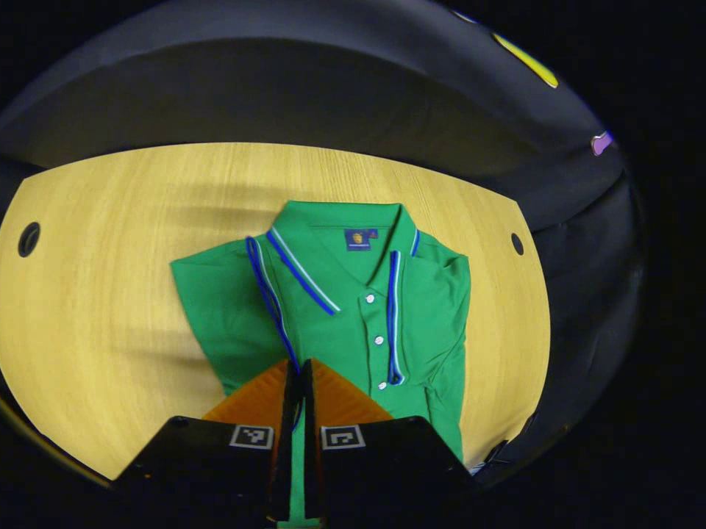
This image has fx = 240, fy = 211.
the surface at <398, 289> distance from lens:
23.0 centimetres
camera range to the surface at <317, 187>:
25.0 centimetres
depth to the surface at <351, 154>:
29.4 centimetres
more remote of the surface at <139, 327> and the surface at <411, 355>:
the surface at <411, 355>
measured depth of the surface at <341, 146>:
27.9 centimetres
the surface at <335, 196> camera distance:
25.6 centimetres
